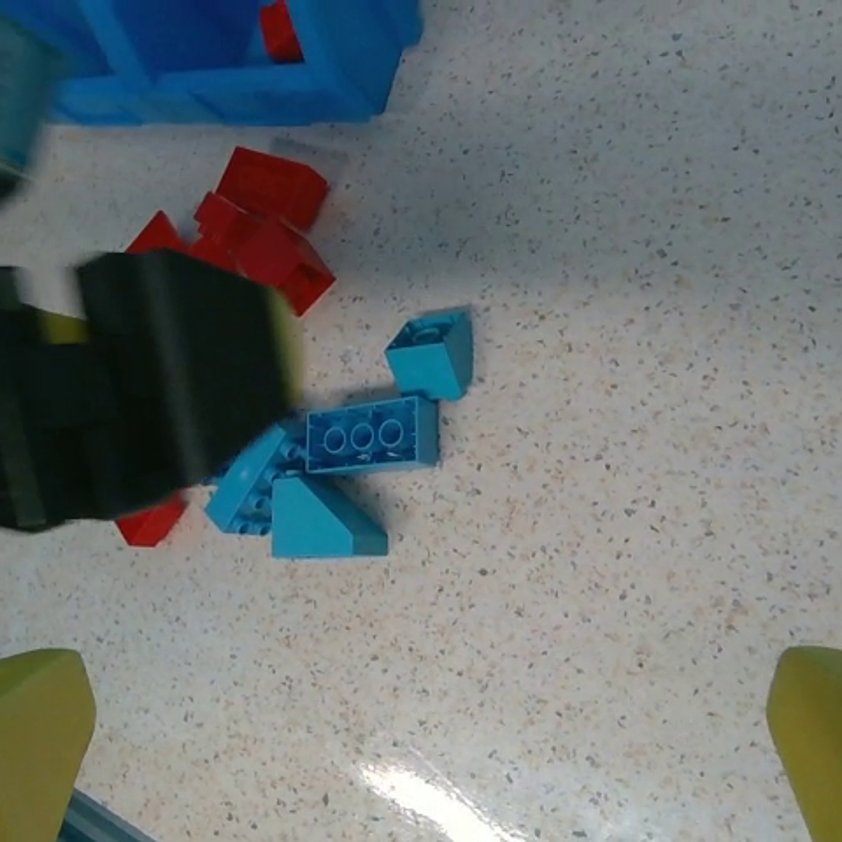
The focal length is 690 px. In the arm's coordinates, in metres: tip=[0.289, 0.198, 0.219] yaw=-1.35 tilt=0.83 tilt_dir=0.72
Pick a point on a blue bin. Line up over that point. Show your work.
Blue bin: pixel (148, 60)
Going straight down, the gripper lands at: (674, 626)
Gap right in the image ≈ -0.251 m
Gap up in the image ≈ 0.318 m
Image right, in the arm's axes = (cos(yaw), sin(yaw)) = (cos(-1.35), sin(-1.35)) = (0.219, -0.976)
Image up, in the arm's axes = (-sin(yaw), cos(yaw)) = (0.976, 0.219)
Move = gap right * image right + gap up * image up = -0.251 * (0.219, -0.976) + 0.318 * (0.976, 0.219) = (0.255, 0.315) m
Target = tip + move = (0.289, 0.198) + (0.255, 0.315) = (0.544, 0.513) m
Distance to move = sqrt(0.255^2 + 0.315^2) = 0.405 m
Already lined up (within 0.02 m)? 0.405 >= 0.02, so no
